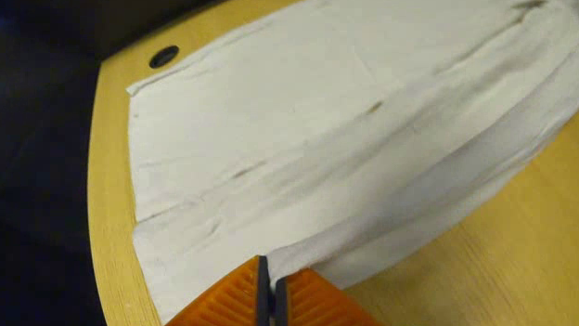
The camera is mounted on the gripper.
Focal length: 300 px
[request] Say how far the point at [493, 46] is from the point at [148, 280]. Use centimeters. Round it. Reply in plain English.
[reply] Close to 41 cm.
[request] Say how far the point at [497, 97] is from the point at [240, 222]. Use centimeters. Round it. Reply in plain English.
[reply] Close to 26 cm.
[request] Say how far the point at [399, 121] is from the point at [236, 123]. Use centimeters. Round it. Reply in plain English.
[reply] Close to 14 cm.
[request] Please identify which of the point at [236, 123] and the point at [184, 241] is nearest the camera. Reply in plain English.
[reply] The point at [184, 241], I think.
